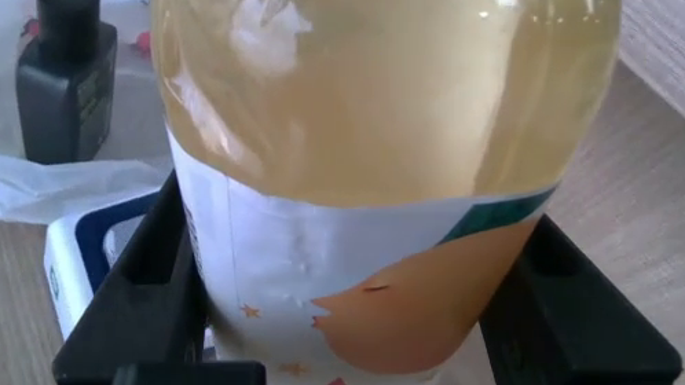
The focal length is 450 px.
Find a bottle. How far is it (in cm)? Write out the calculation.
Pixel: (66, 58)
Edges: (19, 60), (115, 68)
Size in pixels = √((115 − 19)² + (68 − 60)²) = 96 px
Real size ≈ 5.6 cm
Distance from the camera = focal length × real size / size in pixels = 450 × 5.6 / 96 = 26.2 cm
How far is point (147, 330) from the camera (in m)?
0.08
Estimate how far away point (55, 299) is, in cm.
24.9
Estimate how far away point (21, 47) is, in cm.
34.5
